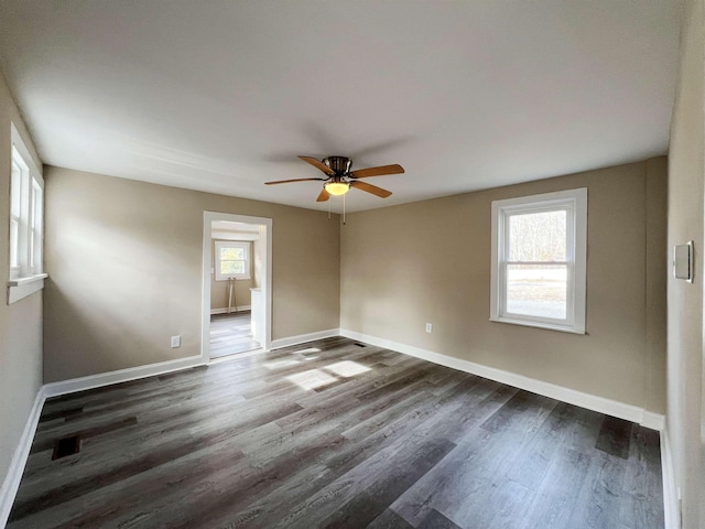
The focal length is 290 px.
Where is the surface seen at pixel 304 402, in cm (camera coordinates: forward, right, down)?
(287, -48, 137)

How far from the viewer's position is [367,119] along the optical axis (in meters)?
1.91

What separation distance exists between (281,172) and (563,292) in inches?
128

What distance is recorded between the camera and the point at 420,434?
2377mm

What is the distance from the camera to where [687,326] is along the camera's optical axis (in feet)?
3.77

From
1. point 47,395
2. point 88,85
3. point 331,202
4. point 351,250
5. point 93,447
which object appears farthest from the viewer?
point 351,250

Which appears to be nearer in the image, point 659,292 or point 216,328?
point 659,292

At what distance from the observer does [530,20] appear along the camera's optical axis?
1123 millimetres

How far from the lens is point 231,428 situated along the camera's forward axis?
2.43 m

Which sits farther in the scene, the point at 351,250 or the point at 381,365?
the point at 351,250

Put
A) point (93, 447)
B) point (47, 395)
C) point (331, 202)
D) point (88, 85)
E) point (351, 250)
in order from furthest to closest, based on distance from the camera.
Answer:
point (351, 250) > point (331, 202) > point (47, 395) > point (93, 447) > point (88, 85)

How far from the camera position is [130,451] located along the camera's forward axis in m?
2.12

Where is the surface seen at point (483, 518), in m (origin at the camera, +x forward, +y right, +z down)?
(1.60, 0.73, 1.41)

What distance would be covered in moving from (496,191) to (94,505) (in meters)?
4.35

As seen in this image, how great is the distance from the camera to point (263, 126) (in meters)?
2.02

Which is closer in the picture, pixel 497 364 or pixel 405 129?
pixel 405 129

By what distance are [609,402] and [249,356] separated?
166 inches

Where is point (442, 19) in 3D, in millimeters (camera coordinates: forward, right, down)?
(1125, 350, -956)

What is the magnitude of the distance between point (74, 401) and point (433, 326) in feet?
13.5

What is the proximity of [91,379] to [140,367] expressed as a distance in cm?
43

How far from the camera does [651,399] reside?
8.25ft

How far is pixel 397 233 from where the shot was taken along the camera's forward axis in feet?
15.1

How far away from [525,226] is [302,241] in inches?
130
